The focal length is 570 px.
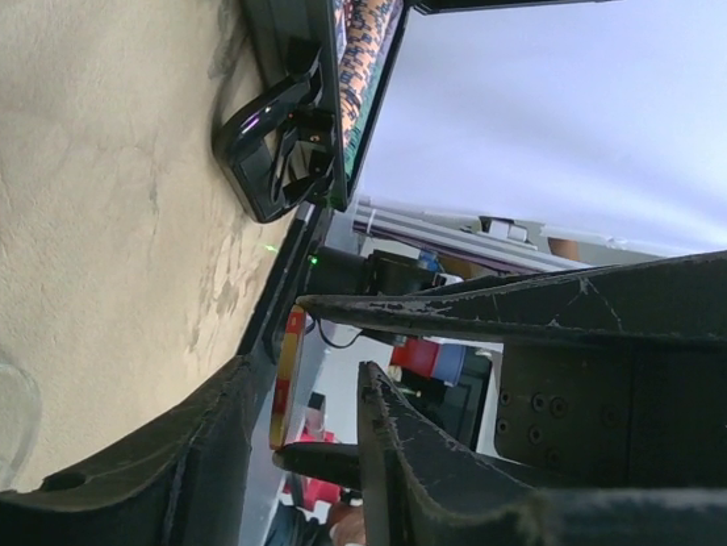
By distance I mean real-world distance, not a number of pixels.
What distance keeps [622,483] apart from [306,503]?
3.964 ft

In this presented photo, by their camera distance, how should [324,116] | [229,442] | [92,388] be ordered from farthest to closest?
1. [324,116]
2. [92,388]
3. [229,442]

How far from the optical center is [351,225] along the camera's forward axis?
910 millimetres

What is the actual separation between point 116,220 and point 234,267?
0.571 feet

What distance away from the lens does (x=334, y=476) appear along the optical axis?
14.4cm

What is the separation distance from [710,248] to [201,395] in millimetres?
974

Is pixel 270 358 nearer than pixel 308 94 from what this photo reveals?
No

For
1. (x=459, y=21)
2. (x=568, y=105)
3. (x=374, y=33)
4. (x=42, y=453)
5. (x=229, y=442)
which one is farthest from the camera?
(x=568, y=105)

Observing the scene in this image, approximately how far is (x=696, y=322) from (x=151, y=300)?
0.745ft

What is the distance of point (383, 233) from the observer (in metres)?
0.960

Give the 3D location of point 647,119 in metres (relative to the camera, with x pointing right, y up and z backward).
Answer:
(0.343, 0.186, -0.698)

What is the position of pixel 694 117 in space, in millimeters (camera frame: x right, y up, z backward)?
(391, 183, -683)

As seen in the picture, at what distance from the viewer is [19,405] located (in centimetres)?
17.4

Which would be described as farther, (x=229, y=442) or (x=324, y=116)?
(x=324, y=116)

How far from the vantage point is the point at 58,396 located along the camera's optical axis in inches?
8.24

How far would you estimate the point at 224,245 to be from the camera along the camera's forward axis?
357 mm

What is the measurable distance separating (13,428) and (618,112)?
28.13 inches

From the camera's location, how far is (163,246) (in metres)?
0.266

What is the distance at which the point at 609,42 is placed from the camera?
2.041 ft

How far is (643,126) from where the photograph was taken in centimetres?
71.0

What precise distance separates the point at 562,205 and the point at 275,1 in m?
0.710

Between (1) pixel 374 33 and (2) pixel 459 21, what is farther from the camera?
(2) pixel 459 21

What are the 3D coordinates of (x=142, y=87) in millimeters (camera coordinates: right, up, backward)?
(-84, 70, -209)
